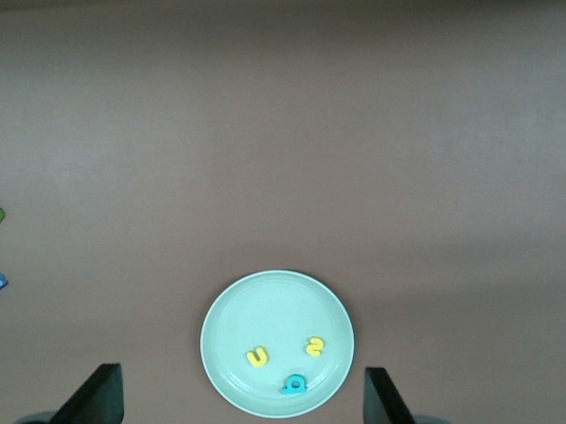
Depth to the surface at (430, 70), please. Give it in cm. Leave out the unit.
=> 52.8
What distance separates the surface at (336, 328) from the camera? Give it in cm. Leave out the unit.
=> 53.6
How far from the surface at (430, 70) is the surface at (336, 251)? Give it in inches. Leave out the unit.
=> 10.2
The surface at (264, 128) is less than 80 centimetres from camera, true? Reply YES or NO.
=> YES
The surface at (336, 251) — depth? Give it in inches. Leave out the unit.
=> 21.2
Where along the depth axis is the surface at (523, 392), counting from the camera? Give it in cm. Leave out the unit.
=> 55.1
